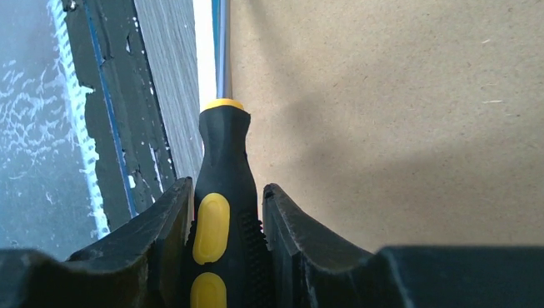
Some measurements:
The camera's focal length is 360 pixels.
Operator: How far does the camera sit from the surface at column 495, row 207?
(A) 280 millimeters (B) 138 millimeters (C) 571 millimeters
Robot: B
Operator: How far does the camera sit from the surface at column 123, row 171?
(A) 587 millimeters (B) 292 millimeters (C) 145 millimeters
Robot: B
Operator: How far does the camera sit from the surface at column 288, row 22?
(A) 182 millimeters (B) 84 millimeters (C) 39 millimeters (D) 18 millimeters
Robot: A
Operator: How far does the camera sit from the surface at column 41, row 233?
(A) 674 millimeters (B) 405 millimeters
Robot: B
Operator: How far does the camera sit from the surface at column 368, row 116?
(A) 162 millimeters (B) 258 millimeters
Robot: A
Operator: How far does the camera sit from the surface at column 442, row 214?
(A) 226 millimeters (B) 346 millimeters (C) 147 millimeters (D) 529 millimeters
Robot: C
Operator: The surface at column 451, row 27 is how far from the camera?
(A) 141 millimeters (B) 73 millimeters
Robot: A
